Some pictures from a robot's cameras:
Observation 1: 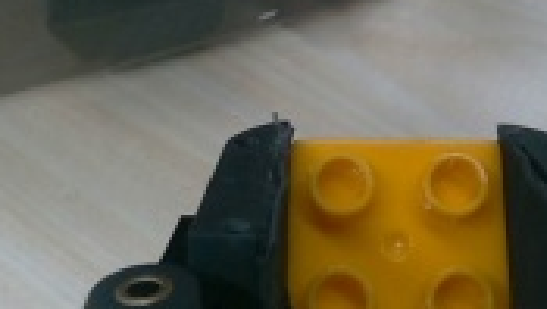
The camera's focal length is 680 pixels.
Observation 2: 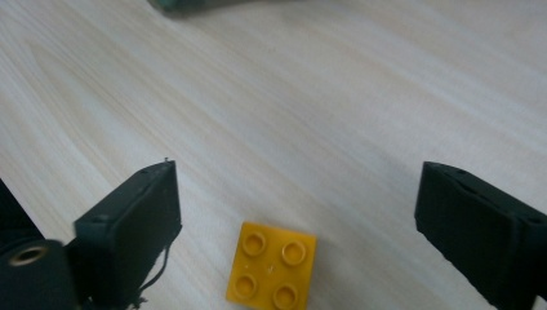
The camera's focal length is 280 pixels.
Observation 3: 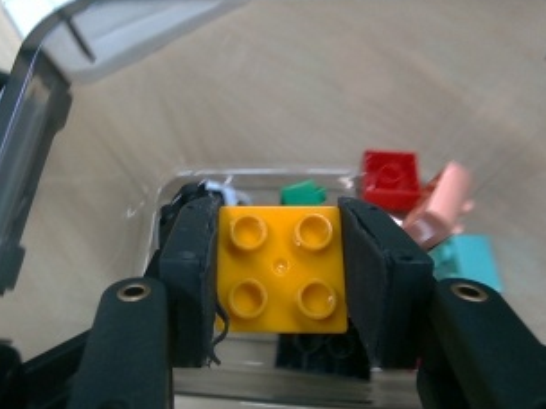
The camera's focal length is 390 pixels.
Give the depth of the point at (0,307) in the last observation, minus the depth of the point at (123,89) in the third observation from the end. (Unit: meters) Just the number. -0.076
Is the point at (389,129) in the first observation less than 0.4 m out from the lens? yep
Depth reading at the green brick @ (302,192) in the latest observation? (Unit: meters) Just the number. 0.226
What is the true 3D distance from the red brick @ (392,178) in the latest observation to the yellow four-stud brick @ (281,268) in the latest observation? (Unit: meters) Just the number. 0.167
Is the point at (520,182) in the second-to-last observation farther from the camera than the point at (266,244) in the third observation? yep
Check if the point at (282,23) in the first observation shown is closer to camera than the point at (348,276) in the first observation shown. nope
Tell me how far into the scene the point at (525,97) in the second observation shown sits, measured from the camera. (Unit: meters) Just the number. 0.136
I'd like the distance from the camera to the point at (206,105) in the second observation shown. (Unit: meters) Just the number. 0.161
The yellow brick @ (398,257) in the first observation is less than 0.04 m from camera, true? nope
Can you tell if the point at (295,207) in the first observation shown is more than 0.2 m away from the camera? nope
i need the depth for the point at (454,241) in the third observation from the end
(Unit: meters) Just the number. 0.092
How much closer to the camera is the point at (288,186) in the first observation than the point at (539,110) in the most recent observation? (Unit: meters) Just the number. 0.088
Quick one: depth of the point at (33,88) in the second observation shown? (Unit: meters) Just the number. 0.185
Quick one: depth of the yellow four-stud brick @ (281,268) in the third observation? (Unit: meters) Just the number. 0.096
